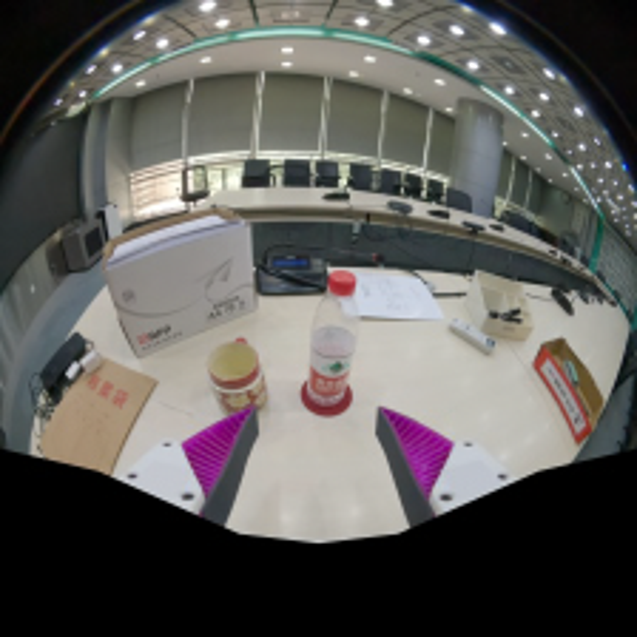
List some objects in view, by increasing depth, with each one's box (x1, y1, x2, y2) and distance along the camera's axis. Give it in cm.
- ceramic mug: [208, 338, 267, 415], 32.0 cm
- clear plastic bottle: [301, 270, 358, 415], 36.4 cm
- red round coaster: [301, 381, 353, 418], 40.8 cm
- white cardboard box: [102, 213, 256, 358], 42.6 cm
- beige box: [466, 270, 535, 341], 61.4 cm
- black desk phone: [256, 253, 327, 296], 66.6 cm
- white paper sheet: [355, 273, 444, 321], 68.2 cm
- black office chair: [446, 188, 472, 213], 279.6 cm
- black office chair: [242, 159, 276, 188], 377.7 cm
- black office chair: [282, 159, 310, 188], 390.7 cm
- black office chair: [347, 165, 373, 191], 408.2 cm
- black office chair: [316, 159, 338, 188], 419.8 cm
- black office chair: [378, 168, 401, 196], 438.2 cm
- black office chair: [404, 173, 424, 199], 494.0 cm
- black office chair: [427, 179, 444, 205], 496.1 cm

